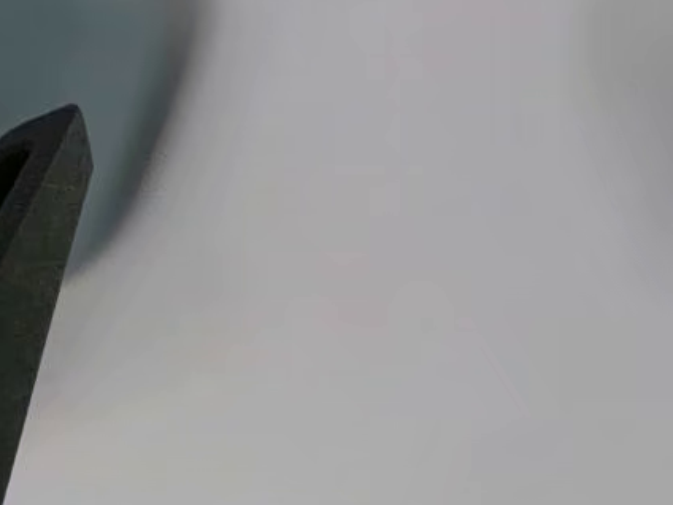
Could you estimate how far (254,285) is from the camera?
33.4cm

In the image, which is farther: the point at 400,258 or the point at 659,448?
the point at 400,258

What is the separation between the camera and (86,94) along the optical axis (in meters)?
0.379

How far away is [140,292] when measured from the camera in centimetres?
35.1

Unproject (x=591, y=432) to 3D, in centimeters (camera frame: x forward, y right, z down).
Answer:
(28.0, 6.9, 4.9)

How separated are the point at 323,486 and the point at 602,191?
0.119 m

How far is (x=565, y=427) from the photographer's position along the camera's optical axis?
28.3 cm

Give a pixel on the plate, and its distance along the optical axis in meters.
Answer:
(5, 69), 0.392 meters

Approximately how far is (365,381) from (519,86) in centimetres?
10.2

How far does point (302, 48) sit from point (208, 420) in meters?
0.128

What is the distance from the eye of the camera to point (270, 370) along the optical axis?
1.064 ft

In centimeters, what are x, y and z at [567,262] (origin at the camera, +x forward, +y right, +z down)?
(29.4, 6.7, 0.3)

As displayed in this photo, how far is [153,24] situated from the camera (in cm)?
37.9

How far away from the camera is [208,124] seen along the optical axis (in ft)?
1.174

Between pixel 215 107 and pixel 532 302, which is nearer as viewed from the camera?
pixel 532 302

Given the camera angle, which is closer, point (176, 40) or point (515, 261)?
point (515, 261)

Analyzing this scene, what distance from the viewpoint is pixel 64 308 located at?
14.27 inches

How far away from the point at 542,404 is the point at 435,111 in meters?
0.097
